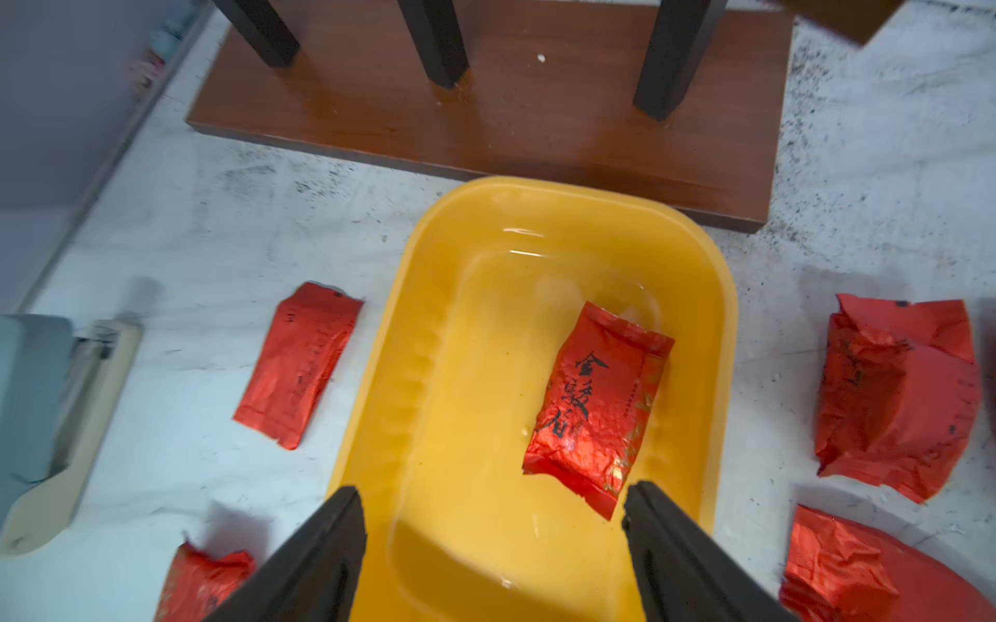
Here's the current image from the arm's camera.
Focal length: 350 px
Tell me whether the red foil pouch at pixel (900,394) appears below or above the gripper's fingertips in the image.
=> above
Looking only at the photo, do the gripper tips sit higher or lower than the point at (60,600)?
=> higher
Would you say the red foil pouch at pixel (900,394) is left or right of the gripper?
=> right
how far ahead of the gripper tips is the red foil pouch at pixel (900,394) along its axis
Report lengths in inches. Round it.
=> approximately 3 in
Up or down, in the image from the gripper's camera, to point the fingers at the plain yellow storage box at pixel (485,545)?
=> down
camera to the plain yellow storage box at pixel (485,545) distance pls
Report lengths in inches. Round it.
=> approximately 8 in
